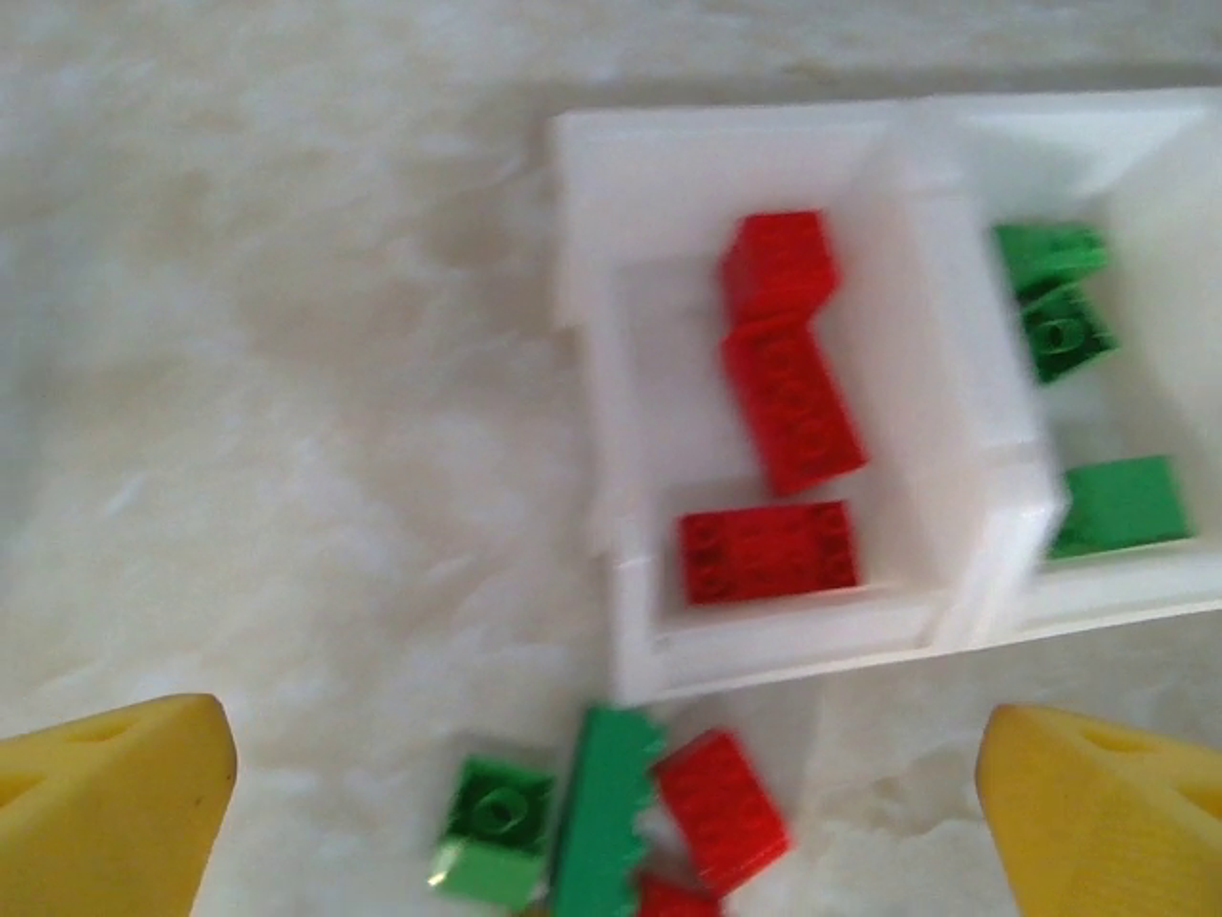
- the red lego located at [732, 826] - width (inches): 1.1
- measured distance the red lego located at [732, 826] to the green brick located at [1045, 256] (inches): 9.7
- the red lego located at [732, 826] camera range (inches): 9.5
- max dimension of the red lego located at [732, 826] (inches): 1.8
